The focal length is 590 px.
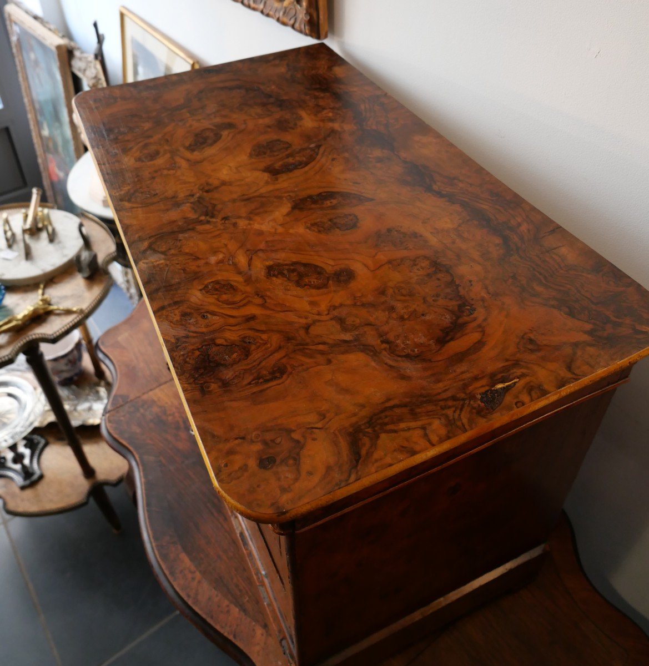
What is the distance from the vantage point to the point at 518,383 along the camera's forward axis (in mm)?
519

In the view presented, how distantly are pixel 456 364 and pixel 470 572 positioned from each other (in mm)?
398

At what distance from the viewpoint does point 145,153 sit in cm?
79

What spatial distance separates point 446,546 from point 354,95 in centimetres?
65

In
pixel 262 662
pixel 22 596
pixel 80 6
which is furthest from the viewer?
pixel 80 6

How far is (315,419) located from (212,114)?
0.56 meters

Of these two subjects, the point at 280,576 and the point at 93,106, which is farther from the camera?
the point at 93,106

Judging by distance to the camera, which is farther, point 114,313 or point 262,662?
point 114,313

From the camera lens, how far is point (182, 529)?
3.04ft

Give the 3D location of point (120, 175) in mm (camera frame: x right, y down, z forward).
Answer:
(-263, -202, 759)

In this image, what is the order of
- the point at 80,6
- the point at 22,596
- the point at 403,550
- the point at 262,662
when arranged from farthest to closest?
the point at 80,6 → the point at 22,596 → the point at 262,662 → the point at 403,550

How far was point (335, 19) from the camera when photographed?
1029 mm

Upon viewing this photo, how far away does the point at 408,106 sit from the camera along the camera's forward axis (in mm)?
947

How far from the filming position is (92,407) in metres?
1.74

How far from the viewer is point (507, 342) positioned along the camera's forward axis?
557mm

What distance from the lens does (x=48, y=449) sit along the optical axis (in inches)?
65.4

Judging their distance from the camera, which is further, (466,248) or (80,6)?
(80,6)

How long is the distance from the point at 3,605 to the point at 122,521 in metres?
0.35

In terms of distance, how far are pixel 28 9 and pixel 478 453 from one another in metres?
2.51

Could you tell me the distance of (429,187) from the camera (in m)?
0.73

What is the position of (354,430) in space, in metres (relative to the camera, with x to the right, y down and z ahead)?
(0.02, 0.08, 0.49)

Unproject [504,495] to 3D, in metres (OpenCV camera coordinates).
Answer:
(0.21, 0.19, 0.68)

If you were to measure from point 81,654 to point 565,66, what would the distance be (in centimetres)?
161
